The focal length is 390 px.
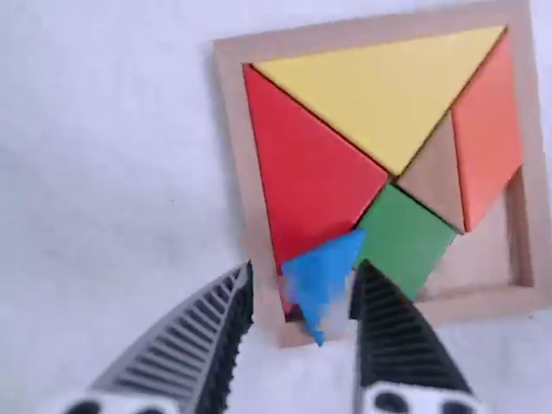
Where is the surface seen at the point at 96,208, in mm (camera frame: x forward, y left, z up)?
(158, 73, 0)

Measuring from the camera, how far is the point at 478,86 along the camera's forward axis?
148mm

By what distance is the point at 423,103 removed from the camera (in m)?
0.148

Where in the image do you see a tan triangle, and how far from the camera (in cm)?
(435, 177), 15.1 cm

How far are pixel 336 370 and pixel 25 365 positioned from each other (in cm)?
13.0

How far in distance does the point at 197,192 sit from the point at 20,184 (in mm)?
70

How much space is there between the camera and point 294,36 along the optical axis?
5.74 inches

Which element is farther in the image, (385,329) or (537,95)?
(537,95)

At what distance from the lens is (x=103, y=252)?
0.160 m

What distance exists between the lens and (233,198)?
0.523 ft

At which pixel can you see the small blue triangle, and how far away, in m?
(323, 276), 0.136 m

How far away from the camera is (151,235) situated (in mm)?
160

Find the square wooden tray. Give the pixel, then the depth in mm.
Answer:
(245, 155), 149 mm

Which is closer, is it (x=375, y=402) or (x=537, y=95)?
(x=375, y=402)

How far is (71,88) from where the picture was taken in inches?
6.05

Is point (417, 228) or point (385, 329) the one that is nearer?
point (385, 329)

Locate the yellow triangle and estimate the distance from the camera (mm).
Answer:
(379, 96), 147 mm

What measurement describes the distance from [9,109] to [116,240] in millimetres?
65

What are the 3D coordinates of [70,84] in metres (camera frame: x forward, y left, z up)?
(0.154, 0.081, 0.049)

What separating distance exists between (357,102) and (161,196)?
0.086 meters

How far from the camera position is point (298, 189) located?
0.493 ft
